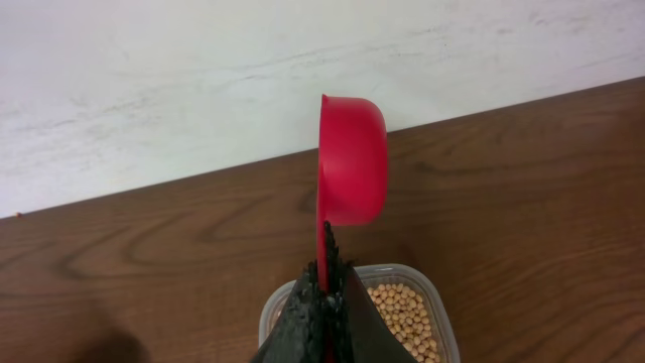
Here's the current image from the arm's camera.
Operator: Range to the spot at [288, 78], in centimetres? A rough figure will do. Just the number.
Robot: 39
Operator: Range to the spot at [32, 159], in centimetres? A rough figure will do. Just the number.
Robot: 42
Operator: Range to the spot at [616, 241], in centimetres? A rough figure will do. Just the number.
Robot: 36
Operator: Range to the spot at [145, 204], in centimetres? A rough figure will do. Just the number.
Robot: 47
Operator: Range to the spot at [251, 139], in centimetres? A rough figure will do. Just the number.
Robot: 46
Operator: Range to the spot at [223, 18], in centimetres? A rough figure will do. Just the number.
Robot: 32
